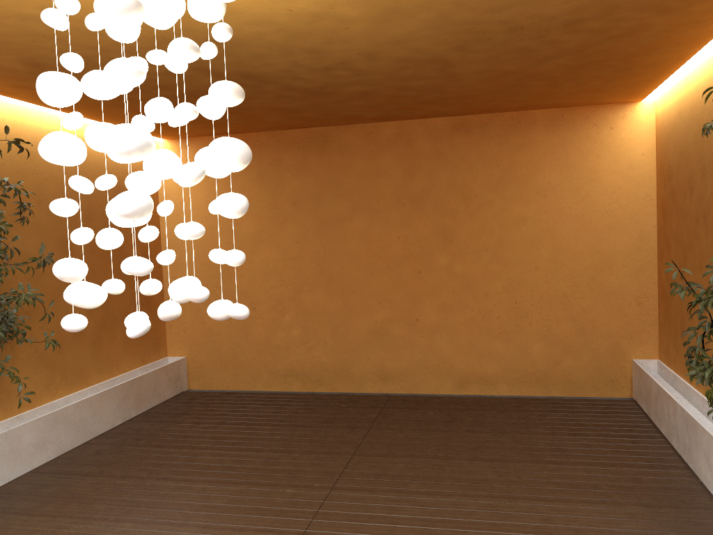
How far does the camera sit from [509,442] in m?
5.15

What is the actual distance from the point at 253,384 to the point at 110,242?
204 inches

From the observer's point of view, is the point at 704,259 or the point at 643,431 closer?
the point at 704,259

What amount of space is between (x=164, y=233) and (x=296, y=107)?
259cm

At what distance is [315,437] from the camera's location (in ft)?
17.9

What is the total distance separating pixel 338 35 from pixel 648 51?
2281 millimetres

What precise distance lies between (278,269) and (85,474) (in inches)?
120

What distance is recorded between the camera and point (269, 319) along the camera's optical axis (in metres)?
7.17

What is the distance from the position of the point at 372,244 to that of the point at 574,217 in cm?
215

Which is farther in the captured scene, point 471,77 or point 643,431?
point 643,431

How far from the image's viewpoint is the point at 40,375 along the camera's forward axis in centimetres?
541

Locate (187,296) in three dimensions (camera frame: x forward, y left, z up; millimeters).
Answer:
(2048, 560, -96)

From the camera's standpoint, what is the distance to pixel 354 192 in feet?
22.5

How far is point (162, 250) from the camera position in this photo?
7.42 m

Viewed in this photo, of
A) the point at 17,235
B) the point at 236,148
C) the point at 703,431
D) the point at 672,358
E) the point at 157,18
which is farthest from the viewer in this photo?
the point at 672,358

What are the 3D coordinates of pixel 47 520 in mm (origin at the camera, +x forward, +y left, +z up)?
(4023, 2012, -1644)

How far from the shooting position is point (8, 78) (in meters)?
4.42

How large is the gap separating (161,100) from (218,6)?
414 millimetres

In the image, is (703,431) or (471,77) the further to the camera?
(471,77)

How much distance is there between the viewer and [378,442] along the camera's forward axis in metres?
5.27

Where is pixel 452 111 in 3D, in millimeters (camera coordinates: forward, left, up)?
(6314, -986, 1591)

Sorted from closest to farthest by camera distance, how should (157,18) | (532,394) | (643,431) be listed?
(157,18)
(643,431)
(532,394)

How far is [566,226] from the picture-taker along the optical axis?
6390mm
